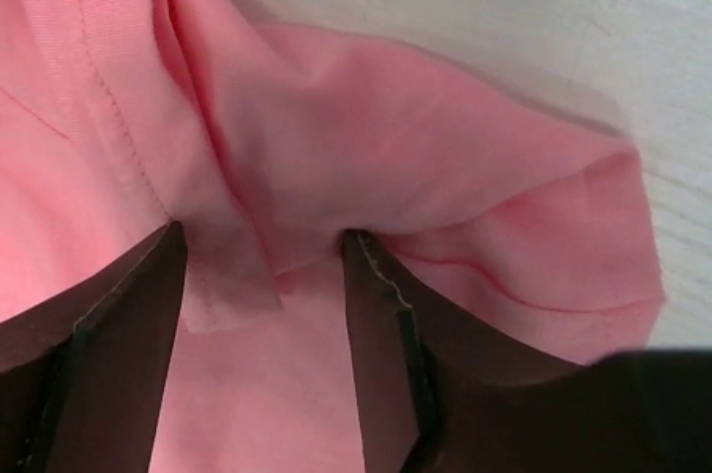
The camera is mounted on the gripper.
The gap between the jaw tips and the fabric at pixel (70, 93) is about 56 mm.
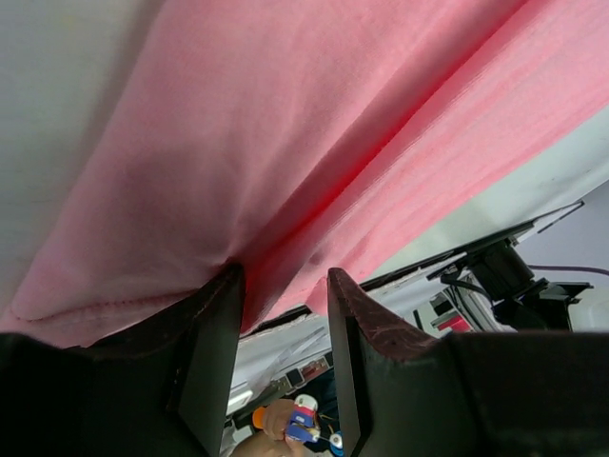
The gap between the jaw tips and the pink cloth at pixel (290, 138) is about 65 mm.
